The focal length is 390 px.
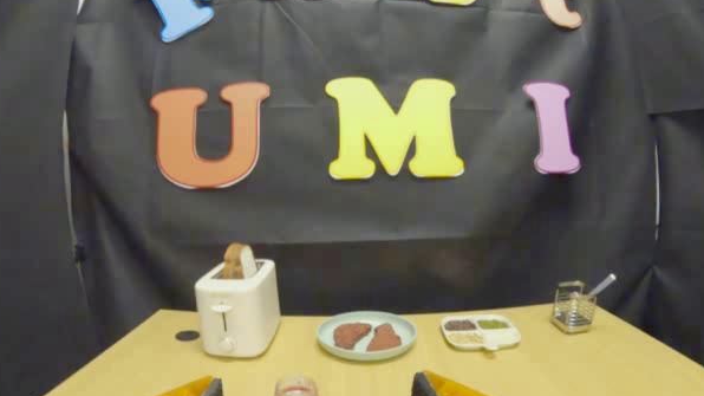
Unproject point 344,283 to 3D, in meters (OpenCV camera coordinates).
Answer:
(-0.017, 0.240, 0.936)

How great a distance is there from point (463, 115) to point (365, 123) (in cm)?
27.3

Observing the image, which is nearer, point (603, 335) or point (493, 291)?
point (603, 335)

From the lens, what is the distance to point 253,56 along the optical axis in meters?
0.957

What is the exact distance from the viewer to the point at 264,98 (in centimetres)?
95.1

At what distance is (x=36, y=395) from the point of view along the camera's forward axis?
601mm

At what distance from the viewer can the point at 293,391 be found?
0.225 meters

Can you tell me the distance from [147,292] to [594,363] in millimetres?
1075

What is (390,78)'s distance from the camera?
0.995 meters

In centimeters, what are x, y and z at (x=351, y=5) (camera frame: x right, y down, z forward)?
(1.3, -63.9, 99.0)

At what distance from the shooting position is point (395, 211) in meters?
0.965

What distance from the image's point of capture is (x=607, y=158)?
104.1cm

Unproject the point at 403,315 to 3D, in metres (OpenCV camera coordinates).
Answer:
(0.138, 0.343, 0.953)

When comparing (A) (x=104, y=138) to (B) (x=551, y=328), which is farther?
(A) (x=104, y=138)

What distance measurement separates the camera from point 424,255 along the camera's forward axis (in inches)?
38.03

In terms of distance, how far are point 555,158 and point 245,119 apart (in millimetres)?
871

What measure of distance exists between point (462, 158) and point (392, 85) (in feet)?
0.940

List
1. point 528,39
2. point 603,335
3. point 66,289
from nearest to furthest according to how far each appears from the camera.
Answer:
point 603,335 < point 66,289 < point 528,39

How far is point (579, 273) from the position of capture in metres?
1.025

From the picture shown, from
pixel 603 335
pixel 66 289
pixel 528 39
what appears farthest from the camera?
pixel 528 39

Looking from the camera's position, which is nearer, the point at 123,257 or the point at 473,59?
the point at 123,257

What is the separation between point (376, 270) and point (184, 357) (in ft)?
1.695

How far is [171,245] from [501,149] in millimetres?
917
